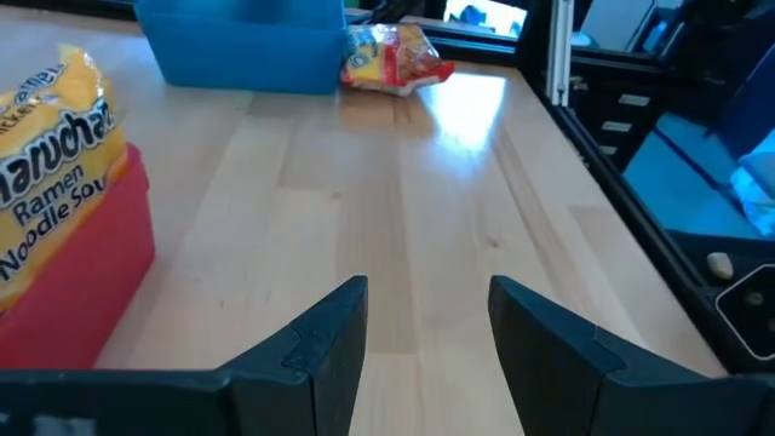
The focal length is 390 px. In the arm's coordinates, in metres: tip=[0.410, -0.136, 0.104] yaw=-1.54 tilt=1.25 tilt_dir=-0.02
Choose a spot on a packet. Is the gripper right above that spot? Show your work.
Packet: at (394, 64)
Spot straight below the gripper: below the image
Offset right in the image ≈ -0.001 m
Offset up in the image ≈ 0.352 m
Image right, in the arm's axes = (cos(yaw), sin(yaw)) = (cos(-1.54), sin(-1.54)) = (0.031, -1.000)
Image up, in the arm's axes = (-sin(yaw), cos(yaw)) = (1.000, 0.031)
Move = offset right × image right + offset up × image up = -0.001 × (0.031, -1.000) + 0.352 × (1.000, 0.031) = (0.352, 0.012) m
Target = tip + move = (0.410, -0.136) + (0.352, 0.012) = (0.762, -0.124) m
Length of the move = √(0.352² + 0.012²) = 0.352 m
Lined up (within 0.02 m)? 0.352 ≥ 0.02, so no
